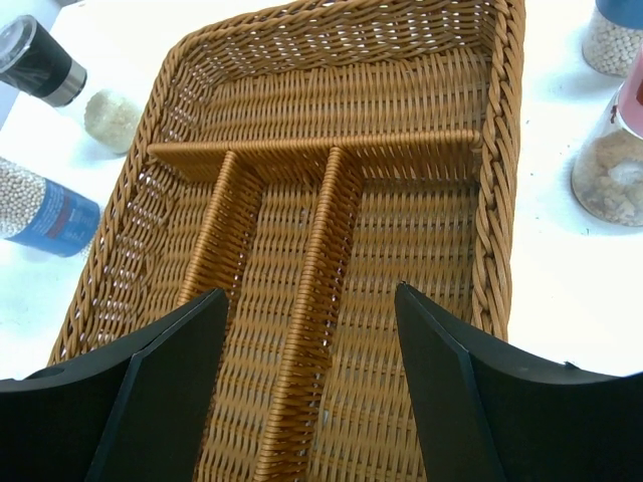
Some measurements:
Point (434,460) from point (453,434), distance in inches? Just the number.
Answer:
0.8
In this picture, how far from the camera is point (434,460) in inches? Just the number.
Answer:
3.9
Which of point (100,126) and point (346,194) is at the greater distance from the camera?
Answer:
point (100,126)
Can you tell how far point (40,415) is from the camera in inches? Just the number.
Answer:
2.1
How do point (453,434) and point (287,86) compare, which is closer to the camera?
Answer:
point (453,434)
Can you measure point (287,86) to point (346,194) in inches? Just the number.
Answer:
5.9
